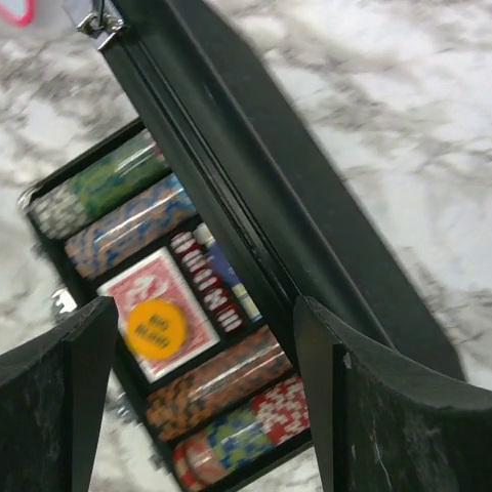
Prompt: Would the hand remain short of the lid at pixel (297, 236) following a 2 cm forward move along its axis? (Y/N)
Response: Y

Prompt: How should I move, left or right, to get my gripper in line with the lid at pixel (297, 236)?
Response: The lid at pixel (297, 236)? right.

